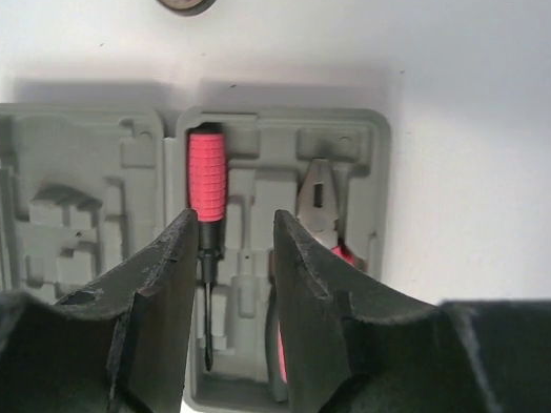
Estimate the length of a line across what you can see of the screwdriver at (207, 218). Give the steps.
True size ≈ 16.4 cm
Edges: (207, 123), (207, 370)
Apparent size = 370 − 123 = 247 px
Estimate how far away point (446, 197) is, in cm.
24.5
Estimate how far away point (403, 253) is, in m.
0.26
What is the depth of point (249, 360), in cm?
27.7
